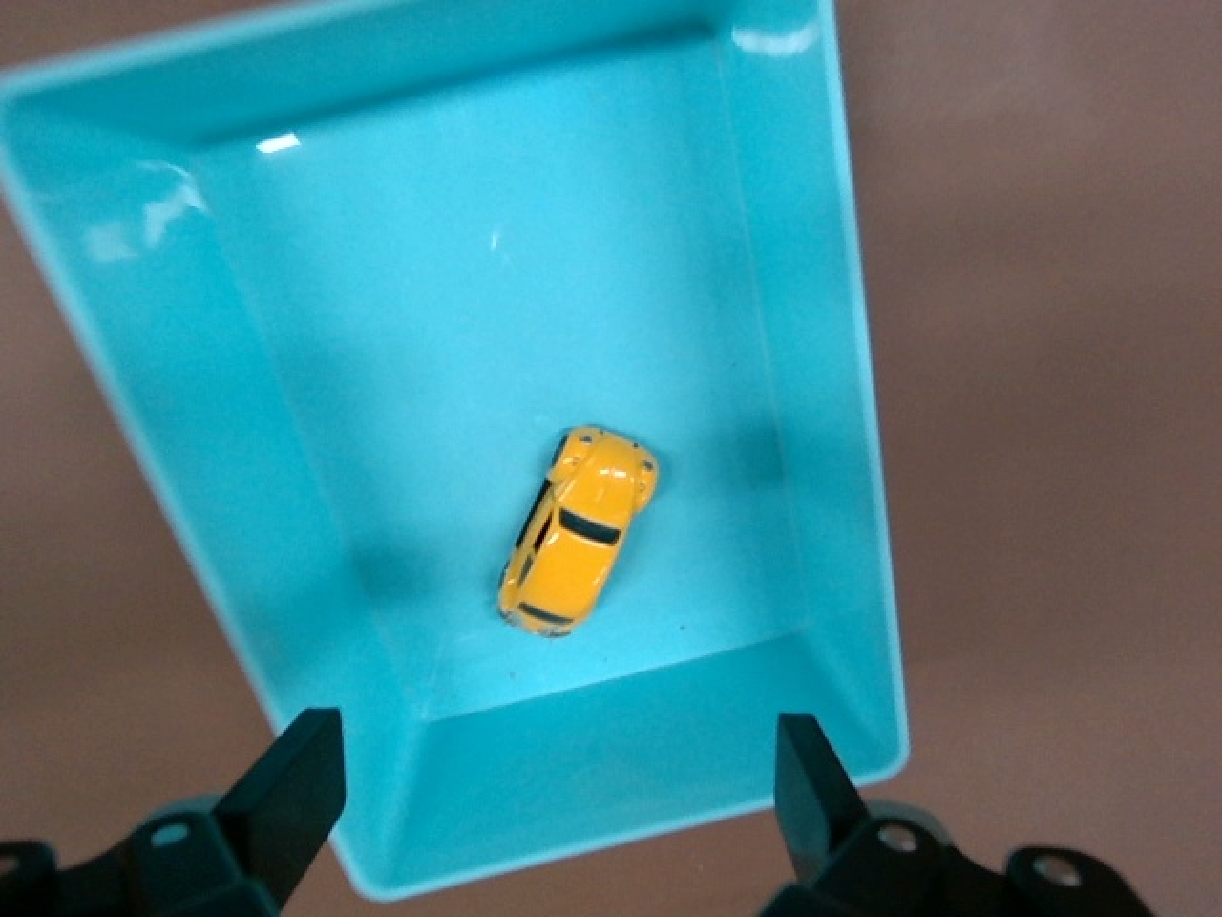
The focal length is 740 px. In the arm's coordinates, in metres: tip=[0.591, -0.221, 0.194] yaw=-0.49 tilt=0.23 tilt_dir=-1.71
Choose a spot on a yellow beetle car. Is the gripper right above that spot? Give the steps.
Yellow beetle car: pixel (600, 482)
Spot straight below the gripper: (555, 460)
Error right in the image ≈ 0.020 m
Error up in the image ≈ -0.008 m
Image right, in the arm's axes = (cos(yaw), sin(yaw)) = (cos(-0.49), sin(-0.49)) = (0.882, -0.471)
Image up, in the arm's axes = (-sin(yaw), cos(yaw)) = (0.471, 0.882)
Move = error right × image right + error up × image up = 0.020 × (0.882, -0.471) + (-0.008) × (0.471, 0.882) = (0.014, -0.016) m
New position = tip + move = (0.591, -0.221) + (0.014, -0.016) = (0.605, -0.237) m
Length of the move = √(0.014² + (-0.016)²) = 0.021 m
Lined up (within 0.02 m)? 0.021 ≥ 0.02, so no
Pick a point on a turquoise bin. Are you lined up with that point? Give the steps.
Turquoise bin: pixel (363, 247)
Spot straight below the gripper: (555, 460)
Error right in the image ≈ -0.077 m
Error up in the image ≈ 0.096 m
Image right, in the arm's axes = (cos(yaw), sin(yaw)) = (cos(-0.49), sin(-0.49)) = (0.882, -0.471)
Image up, in the arm's axes = (-sin(yaw), cos(yaw)) = (0.471, 0.882)
Move = error right × image right + error up × image up = -0.077 × (0.882, -0.471) + 0.096 × (0.471, 0.882) = (-0.023, 0.121) m
New position = tip + move = (0.591, -0.221) + (-0.023, 0.121) = (0.568, -0.100) m
Length of the move = √((-0.023)² + 0.121²) = 0.123 m
Lined up (within 0.02 m)? 0.123 ≥ 0.02, so no
